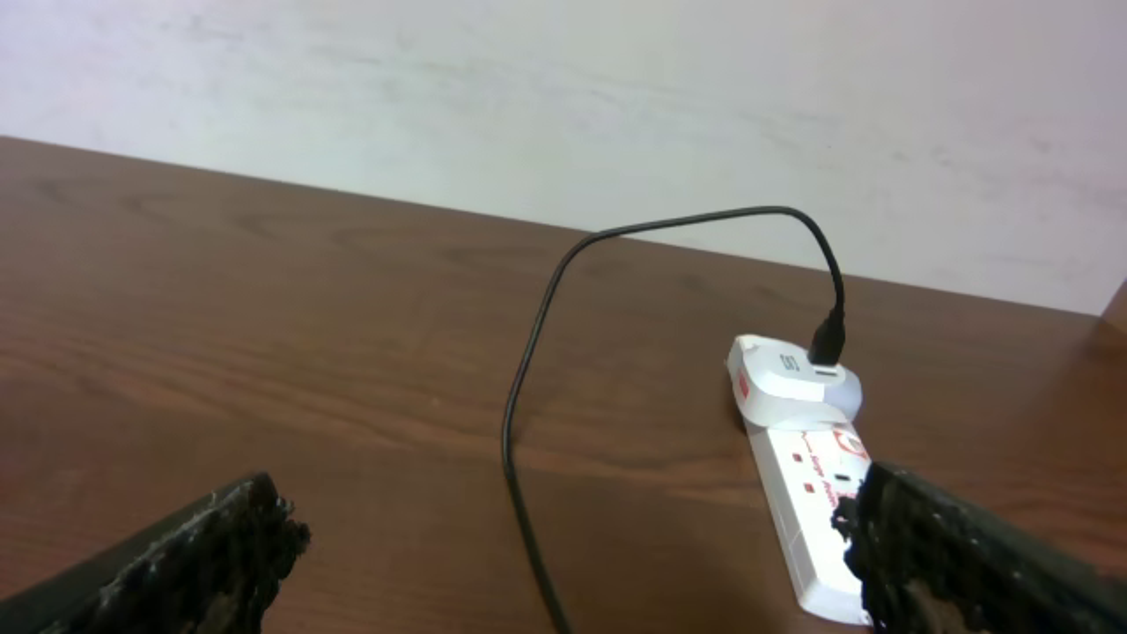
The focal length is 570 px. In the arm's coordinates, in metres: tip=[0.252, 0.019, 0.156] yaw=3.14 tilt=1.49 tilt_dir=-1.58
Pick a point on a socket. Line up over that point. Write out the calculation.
Socket: at (814, 502)
Going straight down, the gripper lands: below the picture
Offset right in the picture ≈ 0.151 m
Offset up in the picture ≈ 0.149 m
Picture right, in the arm's axes = (cos(yaw), sin(yaw)) = (cos(3.14), sin(3.14)) = (-1.000, 0.002)
Picture up, in the arm's axes = (-sin(yaw), cos(yaw)) = (-0.002, -1.000)
Move = offset right · picture right + offset up · picture up = 0.151 · (-1.000, 0.002) + 0.149 · (-0.002, -1.000) = (-0.151, -0.149) m
Goal = tip + move = (0.252, 0.019) + (-0.151, -0.149) = (0.101, -0.130) m
Length of the move = √((-0.151)² + (-0.149)²) = 0.212 m
Already lined up (within 0.02 m)? 0.212 ≥ 0.02, so no
